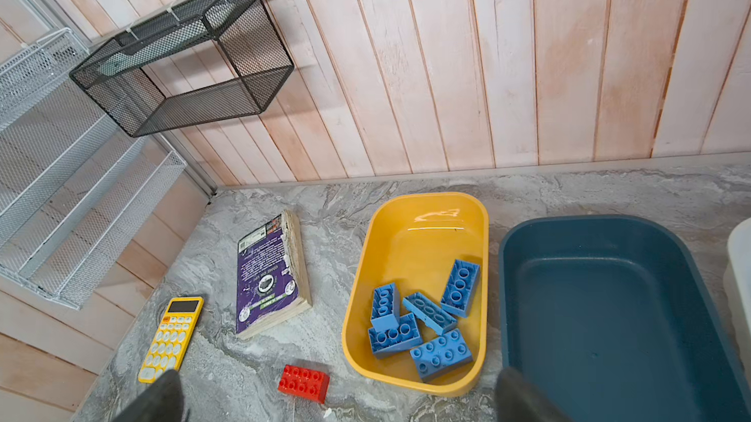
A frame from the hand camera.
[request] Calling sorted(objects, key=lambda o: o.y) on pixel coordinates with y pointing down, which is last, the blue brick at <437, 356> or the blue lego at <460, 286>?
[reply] the blue brick
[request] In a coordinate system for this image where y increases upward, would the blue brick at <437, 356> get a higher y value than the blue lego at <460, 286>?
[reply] no
